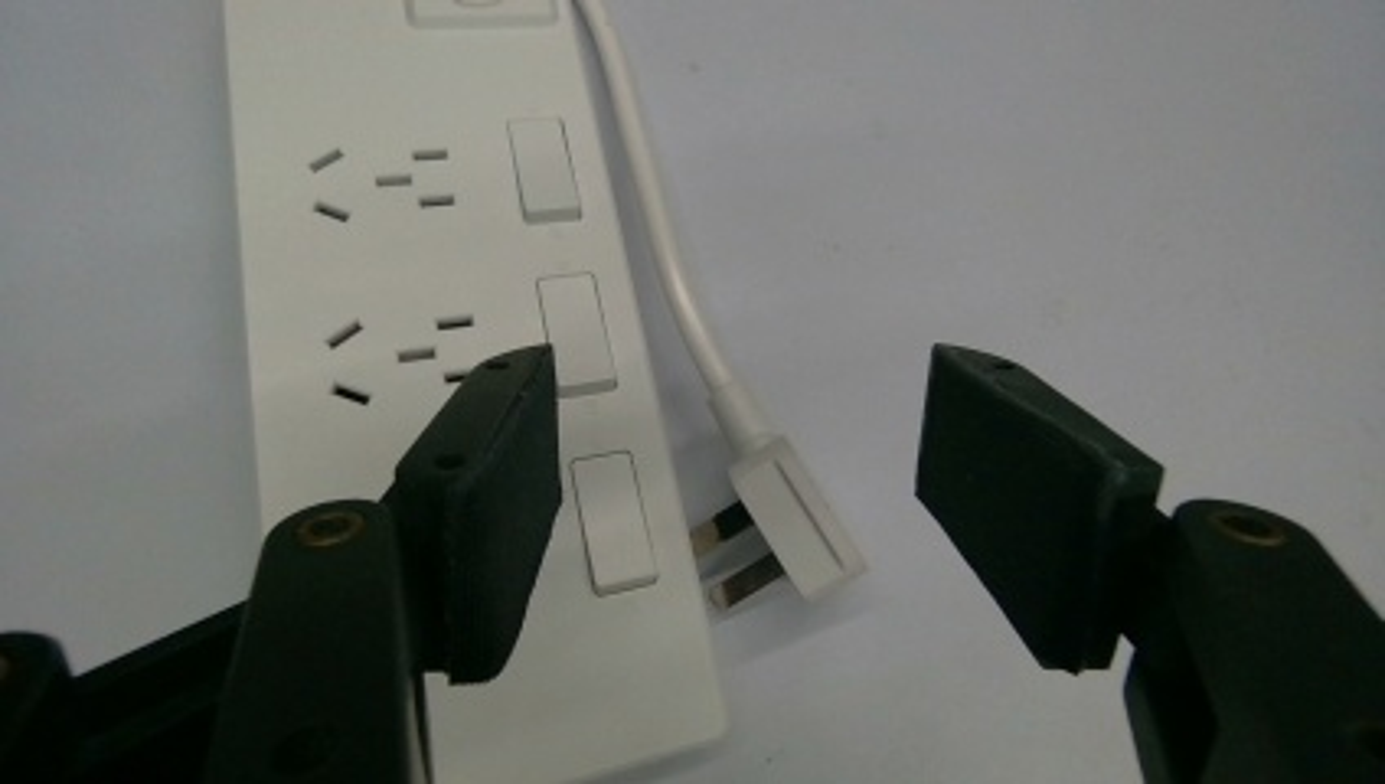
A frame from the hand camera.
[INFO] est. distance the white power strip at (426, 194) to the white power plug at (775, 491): 0.11 meters.
